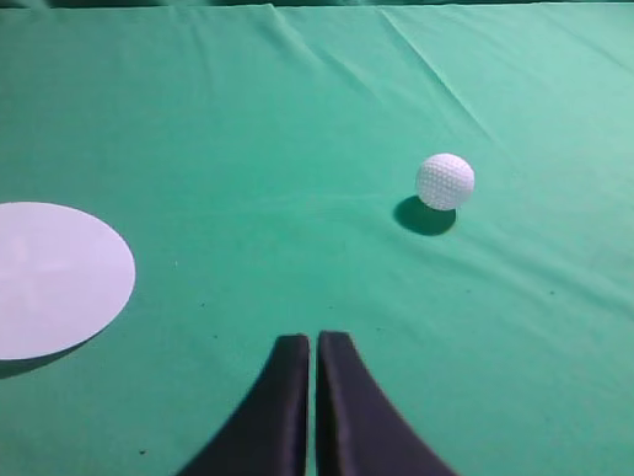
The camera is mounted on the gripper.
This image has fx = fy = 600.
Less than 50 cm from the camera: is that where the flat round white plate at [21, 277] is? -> Yes.
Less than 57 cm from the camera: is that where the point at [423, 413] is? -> Yes.
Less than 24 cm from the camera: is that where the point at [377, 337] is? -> No.
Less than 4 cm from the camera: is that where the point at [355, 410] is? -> No.
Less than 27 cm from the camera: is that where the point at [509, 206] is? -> No.
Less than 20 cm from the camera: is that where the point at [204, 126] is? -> No.
